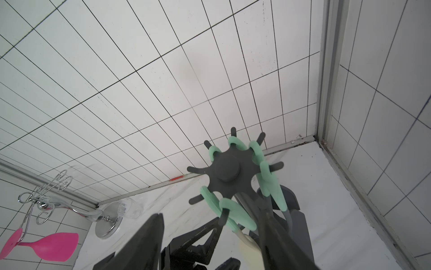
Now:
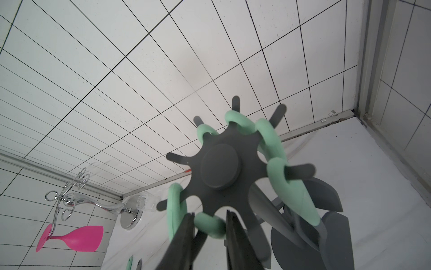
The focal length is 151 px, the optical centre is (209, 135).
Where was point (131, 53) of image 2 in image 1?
[141, 69]
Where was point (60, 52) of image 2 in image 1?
[74, 58]
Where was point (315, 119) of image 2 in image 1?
[287, 141]
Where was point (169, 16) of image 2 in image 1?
[180, 47]
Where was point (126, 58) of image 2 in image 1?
[136, 72]
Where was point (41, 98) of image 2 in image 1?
[39, 96]
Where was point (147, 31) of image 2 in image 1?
[160, 54]
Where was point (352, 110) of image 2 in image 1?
[313, 136]
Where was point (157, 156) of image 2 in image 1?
[144, 163]
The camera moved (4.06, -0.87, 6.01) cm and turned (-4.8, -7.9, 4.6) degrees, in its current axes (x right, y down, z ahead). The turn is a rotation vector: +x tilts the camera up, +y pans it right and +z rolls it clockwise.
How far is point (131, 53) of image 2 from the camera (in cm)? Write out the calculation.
In image 1: (141, 69)
Lens distortion: small, but non-square pixels can throw off triangulation
Depth by eye ≈ 34.0 cm
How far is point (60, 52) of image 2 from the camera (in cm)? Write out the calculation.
In image 1: (74, 58)
Lens distortion: small, but non-square pixels can throw off triangulation
Depth by eye ≈ 33.6 cm
